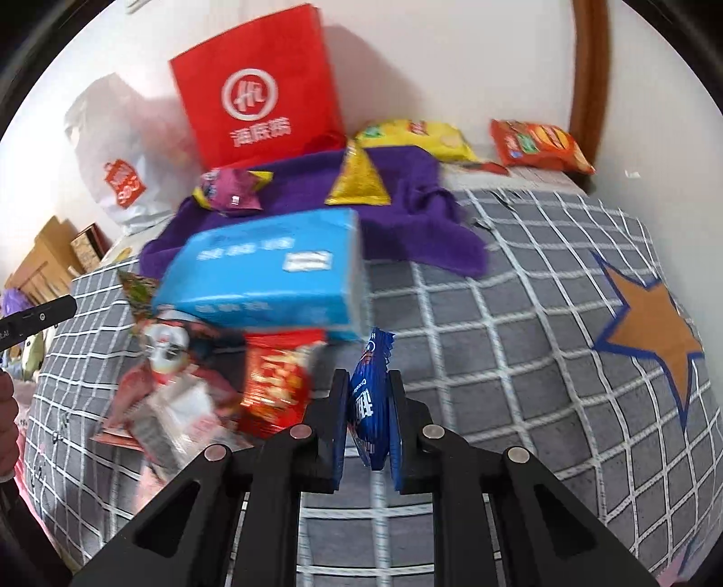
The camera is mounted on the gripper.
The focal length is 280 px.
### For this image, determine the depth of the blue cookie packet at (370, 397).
about 9.3 centimeters

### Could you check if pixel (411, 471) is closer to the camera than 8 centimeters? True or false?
true

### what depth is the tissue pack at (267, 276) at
about 15.9 centimeters

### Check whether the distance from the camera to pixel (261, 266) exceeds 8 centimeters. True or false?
true

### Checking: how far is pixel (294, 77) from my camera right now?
about 26.5 centimeters

